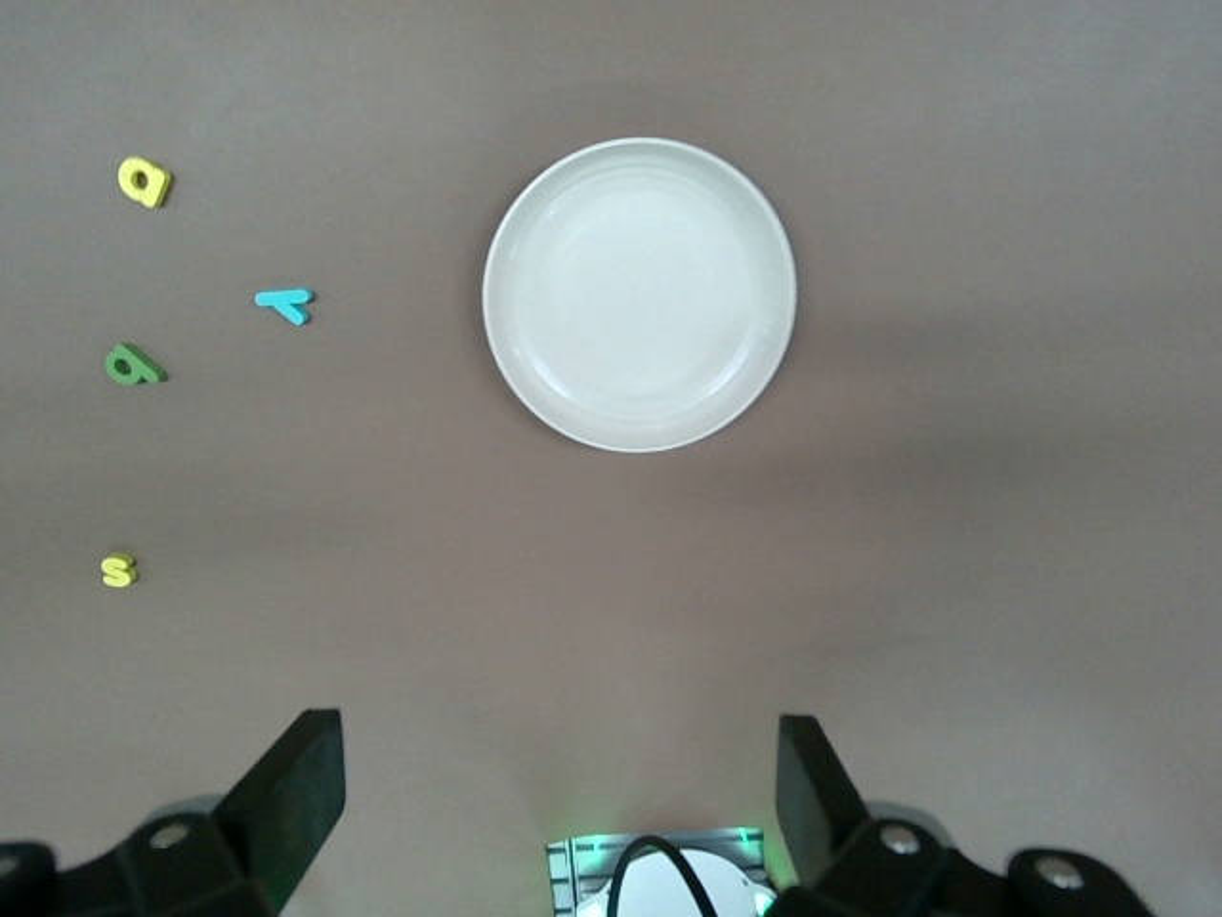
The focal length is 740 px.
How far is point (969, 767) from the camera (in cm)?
64.1
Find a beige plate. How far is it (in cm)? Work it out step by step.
Location: (638, 293)
Endpoints: (482, 296), (797, 296)
Apparent span = 797 - 482 = 315 px
Real span ≈ 20.1 cm
Distance from the camera = focal length * real span / apparent span = 740 * 20.1 / 315 = 47.2 cm
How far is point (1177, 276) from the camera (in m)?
0.49
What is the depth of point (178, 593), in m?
0.56
